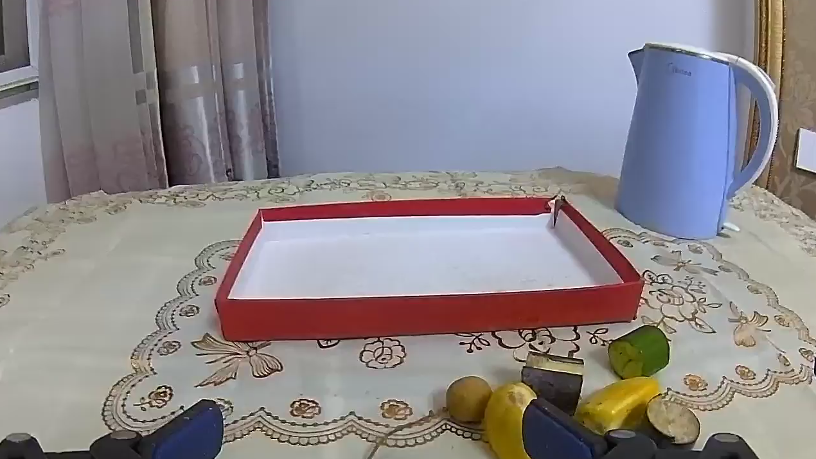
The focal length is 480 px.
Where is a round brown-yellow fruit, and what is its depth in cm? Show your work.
Location: (468, 394)
Edge pixels: (458, 421), (474, 376)
Apparent span = √((474 − 458)² + (421 − 376)²) = 48 px
True span ≈ 2.6 cm
Distance = focal length × true span ÷ apparent span = 480 × 2.6 ÷ 48 = 26.0 cm
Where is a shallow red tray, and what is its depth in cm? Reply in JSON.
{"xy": [426, 266], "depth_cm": 42.7}
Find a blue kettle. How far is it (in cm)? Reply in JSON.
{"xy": [679, 179], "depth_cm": 47.6}
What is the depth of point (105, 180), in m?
0.816
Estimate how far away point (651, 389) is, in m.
0.235
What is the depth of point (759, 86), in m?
0.387
